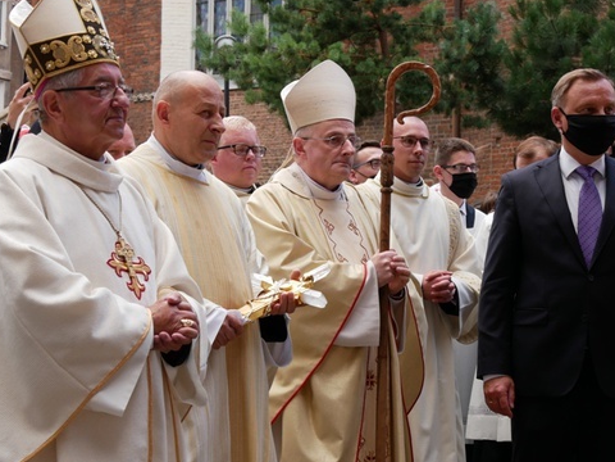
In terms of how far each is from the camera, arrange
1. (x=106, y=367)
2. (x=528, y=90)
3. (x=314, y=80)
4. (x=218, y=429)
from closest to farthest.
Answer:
(x=106, y=367) < (x=218, y=429) < (x=314, y=80) < (x=528, y=90)

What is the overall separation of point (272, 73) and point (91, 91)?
14.3 m

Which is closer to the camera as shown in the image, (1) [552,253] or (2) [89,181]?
(2) [89,181]

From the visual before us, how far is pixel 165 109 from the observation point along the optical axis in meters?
5.55

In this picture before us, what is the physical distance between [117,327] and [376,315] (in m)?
2.15

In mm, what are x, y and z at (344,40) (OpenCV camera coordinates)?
(549, -2861, 19517)

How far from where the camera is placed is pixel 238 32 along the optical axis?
19288 millimetres

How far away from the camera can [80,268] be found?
4.47 m

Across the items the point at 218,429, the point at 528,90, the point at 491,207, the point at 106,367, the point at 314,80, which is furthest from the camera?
the point at 528,90

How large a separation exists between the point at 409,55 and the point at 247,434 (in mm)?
14867

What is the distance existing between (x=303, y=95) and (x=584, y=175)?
1.50 m

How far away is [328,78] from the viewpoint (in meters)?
6.52

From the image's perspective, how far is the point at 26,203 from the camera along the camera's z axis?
4321 millimetres

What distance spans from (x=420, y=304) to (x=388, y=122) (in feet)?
3.54

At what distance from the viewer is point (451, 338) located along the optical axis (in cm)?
716

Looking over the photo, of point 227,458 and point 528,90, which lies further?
point 528,90

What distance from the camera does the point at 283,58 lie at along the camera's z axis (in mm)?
19010

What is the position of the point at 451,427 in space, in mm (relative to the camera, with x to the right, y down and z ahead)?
(771, 1053, 6929)

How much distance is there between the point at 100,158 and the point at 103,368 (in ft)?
2.73

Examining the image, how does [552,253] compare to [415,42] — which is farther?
[415,42]

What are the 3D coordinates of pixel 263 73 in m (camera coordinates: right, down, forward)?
(-0.64, -2.27, 18.82)

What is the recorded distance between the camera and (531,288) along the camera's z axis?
578 centimetres

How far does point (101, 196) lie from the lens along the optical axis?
4669 mm
